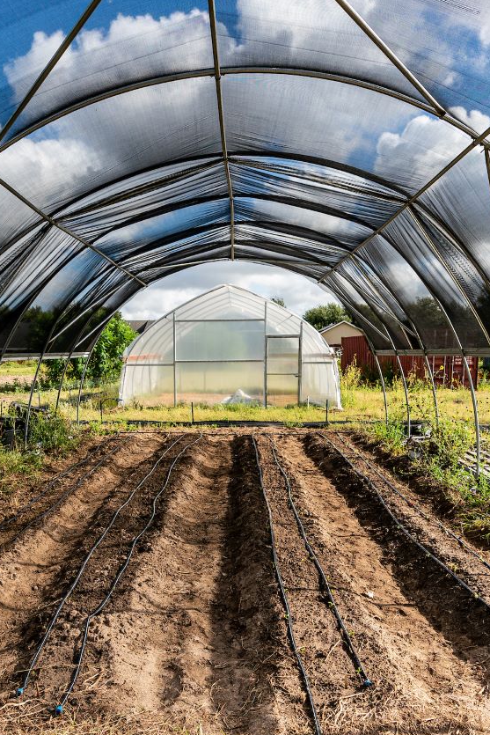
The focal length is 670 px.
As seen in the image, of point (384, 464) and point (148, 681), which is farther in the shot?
point (384, 464)

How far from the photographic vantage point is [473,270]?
7.08m

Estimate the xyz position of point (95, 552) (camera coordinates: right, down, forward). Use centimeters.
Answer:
(-133, 165, 572)

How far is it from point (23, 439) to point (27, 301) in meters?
2.41

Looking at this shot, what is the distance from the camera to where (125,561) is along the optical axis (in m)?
5.45

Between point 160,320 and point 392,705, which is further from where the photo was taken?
point 160,320

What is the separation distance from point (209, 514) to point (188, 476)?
1.38m

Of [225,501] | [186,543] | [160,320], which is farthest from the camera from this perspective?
[160,320]

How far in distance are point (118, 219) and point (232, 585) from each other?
5.22m

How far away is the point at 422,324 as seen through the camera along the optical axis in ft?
32.2

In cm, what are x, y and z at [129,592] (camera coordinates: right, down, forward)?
(-86, 168, 477)

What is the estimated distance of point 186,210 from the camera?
31.0 feet

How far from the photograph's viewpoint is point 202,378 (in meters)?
15.8

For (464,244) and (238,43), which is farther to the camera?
(464,244)

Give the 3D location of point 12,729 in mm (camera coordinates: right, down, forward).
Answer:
(-1164, 1817, 3099)

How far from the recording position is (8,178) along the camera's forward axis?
6170mm

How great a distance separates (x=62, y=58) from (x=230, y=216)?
17.9 feet

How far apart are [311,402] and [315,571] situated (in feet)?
34.0

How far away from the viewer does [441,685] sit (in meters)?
3.79

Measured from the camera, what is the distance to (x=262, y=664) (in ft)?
12.8

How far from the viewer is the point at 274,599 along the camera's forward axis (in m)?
4.68

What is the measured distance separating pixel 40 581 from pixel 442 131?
488 centimetres

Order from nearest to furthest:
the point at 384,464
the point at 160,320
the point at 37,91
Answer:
the point at 37,91, the point at 384,464, the point at 160,320
